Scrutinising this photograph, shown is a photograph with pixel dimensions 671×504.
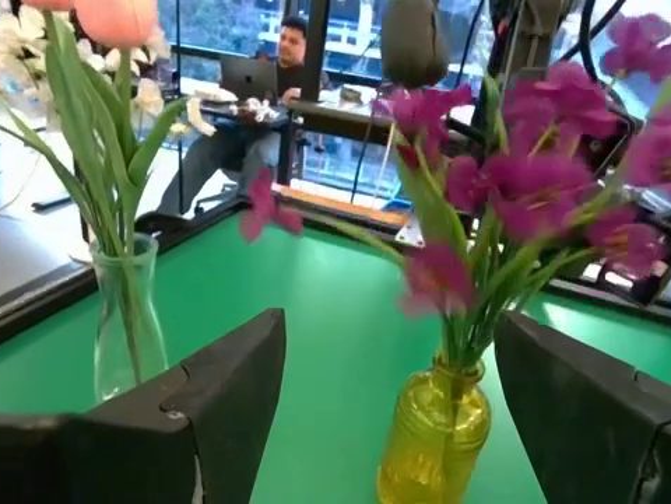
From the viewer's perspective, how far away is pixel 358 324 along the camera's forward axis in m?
0.535

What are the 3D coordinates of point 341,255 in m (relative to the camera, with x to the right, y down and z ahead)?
(0.010, 0.005, 0.694)

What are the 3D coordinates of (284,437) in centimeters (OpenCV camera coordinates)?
(-4.2, 15.3, 37.1)

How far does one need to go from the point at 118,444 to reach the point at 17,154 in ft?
13.895

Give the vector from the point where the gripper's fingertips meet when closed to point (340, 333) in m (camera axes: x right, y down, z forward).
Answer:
(-0.006, 0.072, 0.403)

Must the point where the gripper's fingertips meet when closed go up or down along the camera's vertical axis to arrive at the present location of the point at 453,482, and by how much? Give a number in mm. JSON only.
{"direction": "down", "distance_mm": 127}

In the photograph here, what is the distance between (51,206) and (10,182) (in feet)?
1.543

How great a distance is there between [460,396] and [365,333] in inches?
9.69

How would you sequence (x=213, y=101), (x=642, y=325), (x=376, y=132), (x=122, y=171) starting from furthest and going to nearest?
1. (x=213, y=101)
2. (x=376, y=132)
3. (x=642, y=325)
4. (x=122, y=171)

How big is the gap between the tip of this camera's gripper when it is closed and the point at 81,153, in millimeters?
243

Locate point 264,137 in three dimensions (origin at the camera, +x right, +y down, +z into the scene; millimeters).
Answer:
(-371, -599, 2393)

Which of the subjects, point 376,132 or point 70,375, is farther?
point 376,132

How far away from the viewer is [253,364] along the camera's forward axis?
83 mm

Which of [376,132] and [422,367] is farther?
[376,132]

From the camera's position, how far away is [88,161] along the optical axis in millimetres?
273

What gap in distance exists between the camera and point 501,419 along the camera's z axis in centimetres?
42.6

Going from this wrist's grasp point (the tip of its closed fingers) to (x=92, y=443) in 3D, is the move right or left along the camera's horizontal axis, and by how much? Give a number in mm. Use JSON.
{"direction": "left", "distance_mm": 32}

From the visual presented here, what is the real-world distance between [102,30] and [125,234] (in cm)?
14.2

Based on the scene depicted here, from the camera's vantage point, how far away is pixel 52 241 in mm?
2405

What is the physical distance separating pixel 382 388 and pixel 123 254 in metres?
0.265

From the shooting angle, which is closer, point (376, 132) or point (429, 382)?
point (429, 382)

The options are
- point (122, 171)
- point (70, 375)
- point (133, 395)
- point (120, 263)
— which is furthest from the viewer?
point (70, 375)

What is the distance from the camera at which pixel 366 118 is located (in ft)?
3.380

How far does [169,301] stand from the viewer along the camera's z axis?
20.49 inches

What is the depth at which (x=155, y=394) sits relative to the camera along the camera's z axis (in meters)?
0.065

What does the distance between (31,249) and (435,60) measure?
2.621 m

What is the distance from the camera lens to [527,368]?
8.7 centimetres
